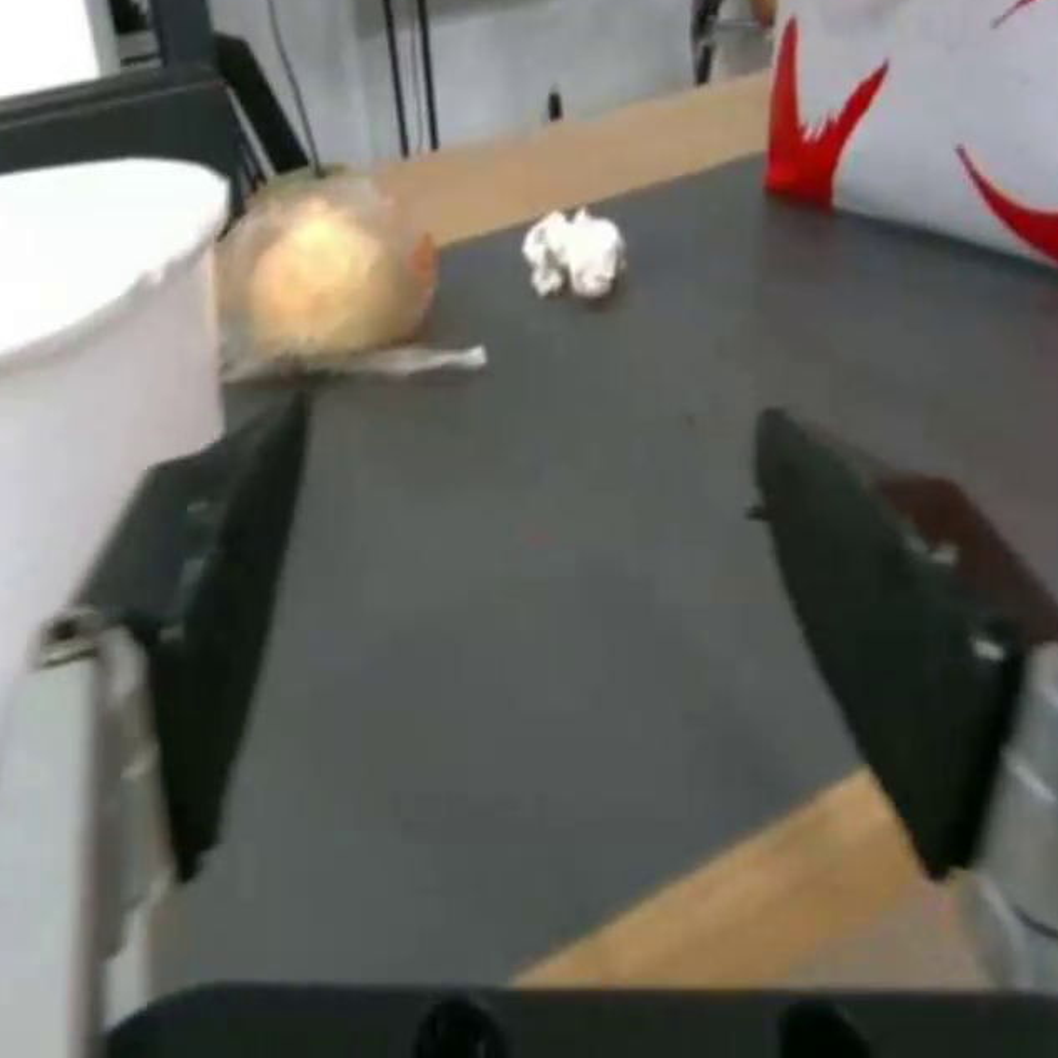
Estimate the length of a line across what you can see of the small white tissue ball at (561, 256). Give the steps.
Actual size ~ 5.4 cm
Edges: (526, 260), (626, 251)
Size in the image = sqrt((626 - 526)**2 + (260 - 251)**2) = 100 px
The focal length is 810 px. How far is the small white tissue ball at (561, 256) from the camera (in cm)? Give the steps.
Depth = focal length * actual size / size in the image = 810 * 5.4 / 100 = 43.7 cm
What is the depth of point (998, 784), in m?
0.09
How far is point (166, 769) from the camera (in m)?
0.09
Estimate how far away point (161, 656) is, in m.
0.09
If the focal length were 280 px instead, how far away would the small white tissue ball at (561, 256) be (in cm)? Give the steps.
Depth = focal length * actual size / size in the image = 280 * 5.4 / 100 = 15.1 cm
